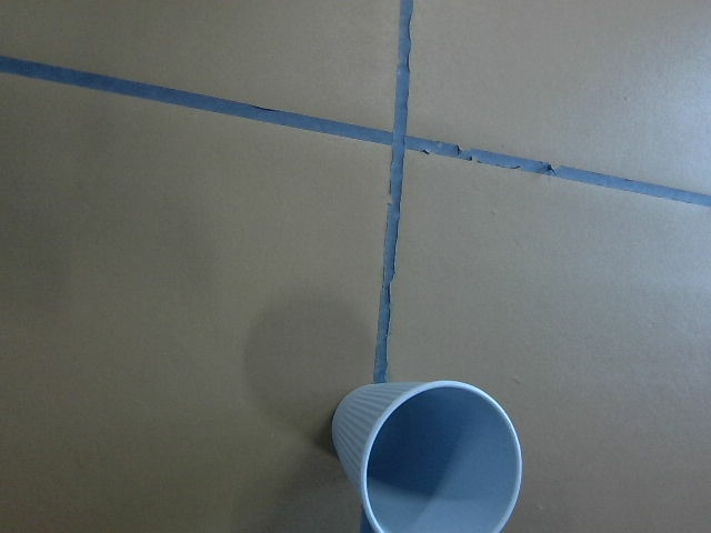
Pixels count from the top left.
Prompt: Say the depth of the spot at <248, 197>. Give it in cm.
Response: Roughly 33.6 centimeters.

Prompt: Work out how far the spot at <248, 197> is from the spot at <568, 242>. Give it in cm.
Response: Just about 24.7 centimeters.

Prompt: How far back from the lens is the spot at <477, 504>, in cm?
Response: Roughly 26.7 centimeters.

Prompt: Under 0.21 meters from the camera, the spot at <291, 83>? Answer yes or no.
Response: No

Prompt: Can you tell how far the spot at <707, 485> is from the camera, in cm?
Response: It's roughly 42.1 centimeters from the lens.

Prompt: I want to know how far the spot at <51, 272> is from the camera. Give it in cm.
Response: The camera is 30.0 centimeters from the spot at <51, 272>.

